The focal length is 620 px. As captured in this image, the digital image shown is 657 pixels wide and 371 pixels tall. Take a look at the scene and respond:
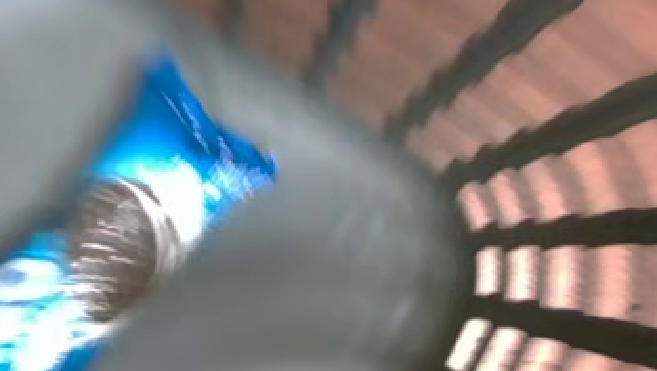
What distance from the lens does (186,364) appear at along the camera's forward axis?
24.5 cm

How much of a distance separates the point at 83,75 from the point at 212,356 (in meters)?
0.120

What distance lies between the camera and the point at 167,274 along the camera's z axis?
0.244 metres

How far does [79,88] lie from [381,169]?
0.123 metres

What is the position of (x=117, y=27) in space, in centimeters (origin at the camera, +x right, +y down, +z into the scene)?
(-8.2, -6.1, 24.8)

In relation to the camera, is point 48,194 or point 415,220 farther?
point 415,220

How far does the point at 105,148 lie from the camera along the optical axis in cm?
24.0

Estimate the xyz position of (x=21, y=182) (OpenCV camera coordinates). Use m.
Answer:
(-0.116, -0.001, 0.236)

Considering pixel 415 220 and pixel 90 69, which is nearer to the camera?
pixel 90 69

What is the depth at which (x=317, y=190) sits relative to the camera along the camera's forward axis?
25.7 cm

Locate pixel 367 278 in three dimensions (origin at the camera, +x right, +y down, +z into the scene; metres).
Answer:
(0.016, 0.039, 0.257)

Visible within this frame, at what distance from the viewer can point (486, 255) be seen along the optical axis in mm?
269

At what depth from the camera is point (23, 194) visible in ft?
0.774

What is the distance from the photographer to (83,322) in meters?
0.233

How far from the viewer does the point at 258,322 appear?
0.816ft

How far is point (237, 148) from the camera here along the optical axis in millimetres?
253

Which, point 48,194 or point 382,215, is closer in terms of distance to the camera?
point 48,194

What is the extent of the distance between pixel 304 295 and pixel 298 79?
0.293ft

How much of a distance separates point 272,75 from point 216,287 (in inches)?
3.54

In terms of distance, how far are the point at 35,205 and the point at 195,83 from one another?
0.078 meters

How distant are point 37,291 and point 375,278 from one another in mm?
132
